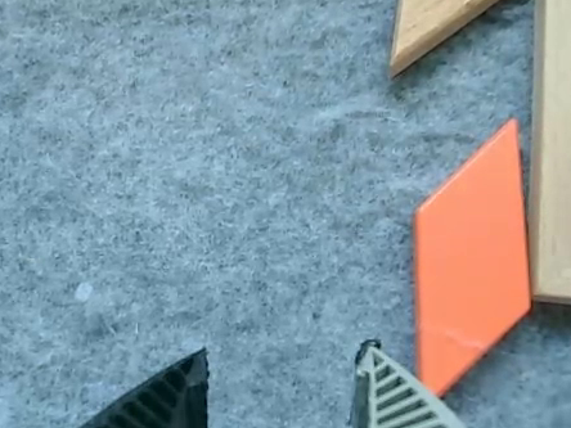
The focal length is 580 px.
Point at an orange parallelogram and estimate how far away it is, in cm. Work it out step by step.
Location: (470, 225)
Opposite edges: (416, 259), (526, 255)
Size in pixels = sqrt((526 - 416)^2 + (259 - 255)^2) = 110 px
Actual size: about 2.5 cm
Depth = focal length * actual size / size in pixels = 580 * 2.5 / 110 = 13.2 cm
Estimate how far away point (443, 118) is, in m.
0.15
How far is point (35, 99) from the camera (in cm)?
17.8
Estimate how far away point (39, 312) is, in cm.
16.3
